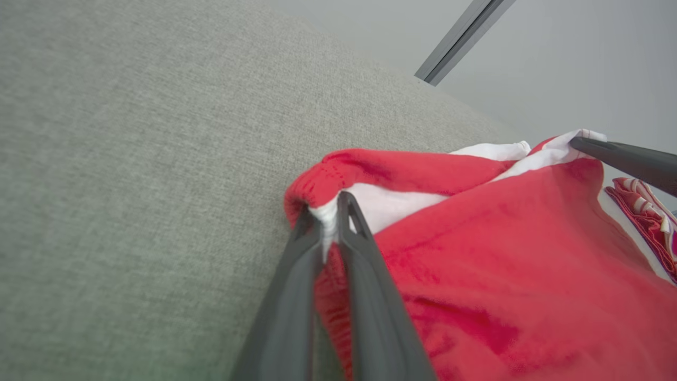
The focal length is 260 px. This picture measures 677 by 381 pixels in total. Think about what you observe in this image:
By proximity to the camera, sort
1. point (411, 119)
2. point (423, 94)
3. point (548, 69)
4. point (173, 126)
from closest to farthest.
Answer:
point (173, 126)
point (411, 119)
point (423, 94)
point (548, 69)

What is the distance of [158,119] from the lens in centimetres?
11.9

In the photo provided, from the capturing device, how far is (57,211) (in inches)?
3.32

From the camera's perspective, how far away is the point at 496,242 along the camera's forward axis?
152 millimetres

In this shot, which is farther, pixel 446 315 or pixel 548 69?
pixel 548 69

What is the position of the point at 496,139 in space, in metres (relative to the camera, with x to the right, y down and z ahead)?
(0.172, -0.045, 0.279)

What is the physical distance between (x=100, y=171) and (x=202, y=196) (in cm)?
3.8

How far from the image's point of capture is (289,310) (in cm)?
5.9

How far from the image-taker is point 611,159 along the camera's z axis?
0.608 ft

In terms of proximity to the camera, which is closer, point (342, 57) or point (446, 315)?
point (446, 315)

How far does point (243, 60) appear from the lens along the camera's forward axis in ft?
0.549

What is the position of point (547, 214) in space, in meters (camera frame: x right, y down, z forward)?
(0.159, 0.025, 0.193)

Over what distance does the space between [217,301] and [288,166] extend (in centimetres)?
6.9

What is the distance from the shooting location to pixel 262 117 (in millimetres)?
145

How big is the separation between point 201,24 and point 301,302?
19.4 centimetres

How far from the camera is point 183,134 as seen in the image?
0.392 ft

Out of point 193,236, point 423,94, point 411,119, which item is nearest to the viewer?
point 193,236

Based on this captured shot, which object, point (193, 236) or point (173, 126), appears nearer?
point (193, 236)

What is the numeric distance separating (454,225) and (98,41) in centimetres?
21.4

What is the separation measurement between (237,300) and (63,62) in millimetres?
137

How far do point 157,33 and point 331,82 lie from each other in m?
0.113

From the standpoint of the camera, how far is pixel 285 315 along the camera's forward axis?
0.191 feet

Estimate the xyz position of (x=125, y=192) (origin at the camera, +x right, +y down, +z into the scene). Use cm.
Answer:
(-8.1, 0.4, 9.6)
